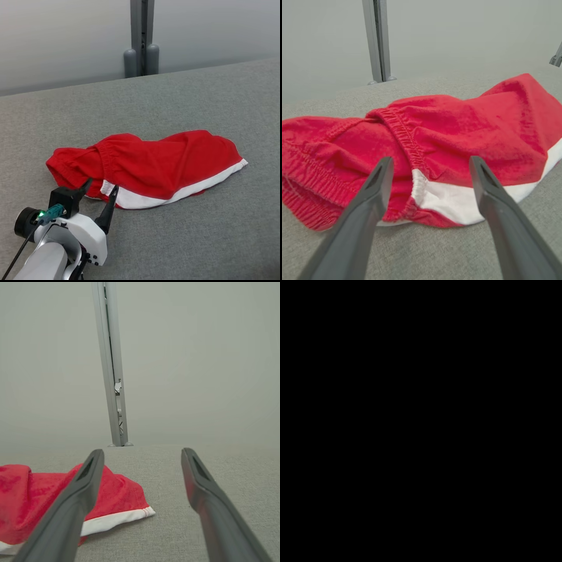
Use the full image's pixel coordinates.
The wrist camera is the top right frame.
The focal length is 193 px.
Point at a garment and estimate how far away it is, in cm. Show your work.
Location: (459, 128)
Edge pixels: (400, 99), (423, 224)
Apparent span = √((423 - 400)² + (224 - 99)²) = 127 px
True span ≈ 11.1 cm
Depth = focal length × true span / apparent span = 193 × 11.1 / 127 = 16.9 cm
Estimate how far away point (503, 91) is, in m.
0.225
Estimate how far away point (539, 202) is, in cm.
18.0
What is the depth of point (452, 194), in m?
0.159
